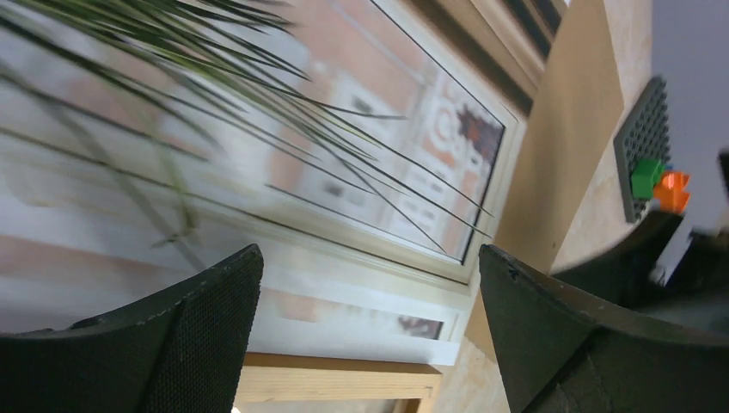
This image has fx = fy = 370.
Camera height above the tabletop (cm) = 14.8
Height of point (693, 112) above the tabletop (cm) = 2.4
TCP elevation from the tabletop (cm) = 3.7
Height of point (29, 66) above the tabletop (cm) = 0.0
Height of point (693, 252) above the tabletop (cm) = 9.7
